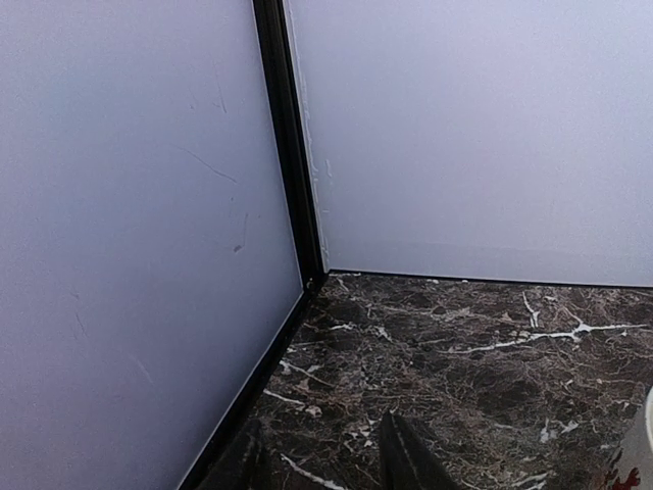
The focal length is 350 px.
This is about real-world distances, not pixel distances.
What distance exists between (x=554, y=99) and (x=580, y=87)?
40 millimetres

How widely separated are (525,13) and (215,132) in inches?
15.26

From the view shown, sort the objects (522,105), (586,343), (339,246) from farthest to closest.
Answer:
(339,246) → (522,105) → (586,343)

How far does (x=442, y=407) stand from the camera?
0.951ft

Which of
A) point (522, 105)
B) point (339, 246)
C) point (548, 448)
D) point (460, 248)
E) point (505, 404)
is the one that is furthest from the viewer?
point (339, 246)

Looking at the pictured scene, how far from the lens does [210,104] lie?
1.088 ft

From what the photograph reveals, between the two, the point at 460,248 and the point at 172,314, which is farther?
the point at 460,248

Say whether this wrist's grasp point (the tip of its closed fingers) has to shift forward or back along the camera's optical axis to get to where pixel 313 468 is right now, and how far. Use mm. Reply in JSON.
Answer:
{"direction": "back", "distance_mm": 26}

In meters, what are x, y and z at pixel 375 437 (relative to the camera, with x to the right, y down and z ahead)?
(0.051, 0.168, 0.275)

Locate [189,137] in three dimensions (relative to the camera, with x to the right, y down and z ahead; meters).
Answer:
(-0.122, -0.104, 0.307)

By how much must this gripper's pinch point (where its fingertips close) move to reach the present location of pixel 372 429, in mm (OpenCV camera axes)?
(47, 110, 191)

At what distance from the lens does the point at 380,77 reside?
1.322 ft

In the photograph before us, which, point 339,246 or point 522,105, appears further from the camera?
point 339,246

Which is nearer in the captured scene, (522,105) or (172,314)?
(172,314)

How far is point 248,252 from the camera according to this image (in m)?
0.417

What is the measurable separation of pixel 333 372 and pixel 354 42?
0.393m

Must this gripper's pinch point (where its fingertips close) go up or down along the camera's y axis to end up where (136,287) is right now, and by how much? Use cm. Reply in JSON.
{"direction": "up", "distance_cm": 2.1}

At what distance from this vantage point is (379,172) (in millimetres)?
464

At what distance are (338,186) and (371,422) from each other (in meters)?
0.322

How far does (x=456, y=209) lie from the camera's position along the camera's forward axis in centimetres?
44.9

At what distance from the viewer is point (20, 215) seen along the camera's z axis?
0.160 meters

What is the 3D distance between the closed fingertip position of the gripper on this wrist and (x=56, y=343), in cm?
19.9

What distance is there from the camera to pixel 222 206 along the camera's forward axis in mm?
365

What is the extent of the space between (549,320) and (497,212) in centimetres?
15.8

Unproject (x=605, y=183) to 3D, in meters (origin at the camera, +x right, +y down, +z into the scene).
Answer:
(0.381, -0.084, 0.349)

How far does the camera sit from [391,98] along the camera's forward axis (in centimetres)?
41.1

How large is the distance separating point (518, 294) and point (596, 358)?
5.60 inches
